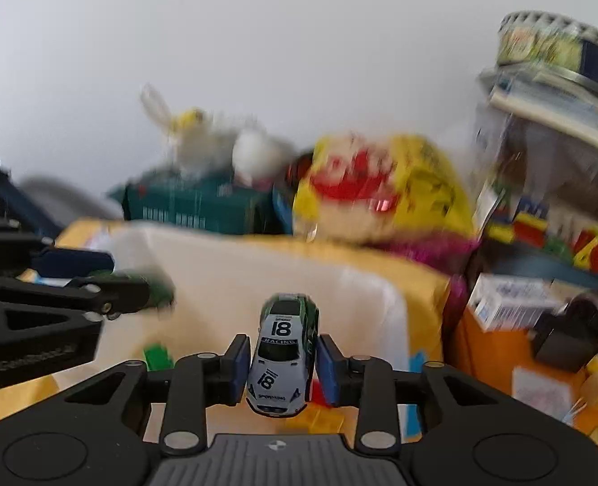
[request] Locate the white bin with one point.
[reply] x=240, y=272
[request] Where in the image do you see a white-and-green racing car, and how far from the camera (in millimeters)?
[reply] x=282, y=354, 124 mm
